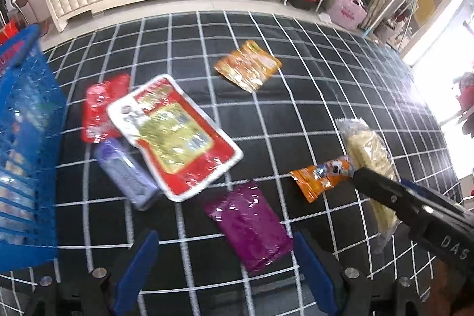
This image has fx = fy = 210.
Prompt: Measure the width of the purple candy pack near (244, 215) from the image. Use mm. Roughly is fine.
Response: 51

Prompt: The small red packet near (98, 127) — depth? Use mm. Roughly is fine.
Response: 200

